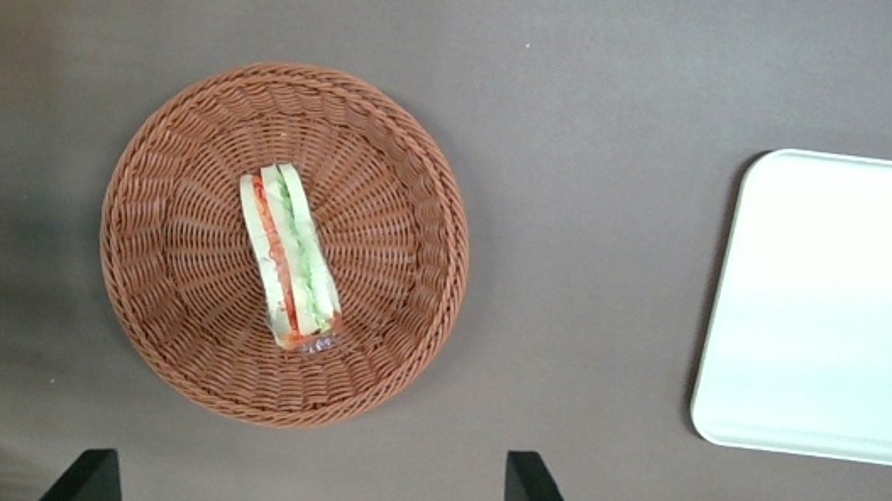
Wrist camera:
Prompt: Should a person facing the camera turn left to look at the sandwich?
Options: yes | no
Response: no

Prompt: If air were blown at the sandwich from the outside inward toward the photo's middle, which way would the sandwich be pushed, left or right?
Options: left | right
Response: right

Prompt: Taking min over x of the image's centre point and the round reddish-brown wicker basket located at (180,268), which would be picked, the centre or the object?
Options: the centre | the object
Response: the object

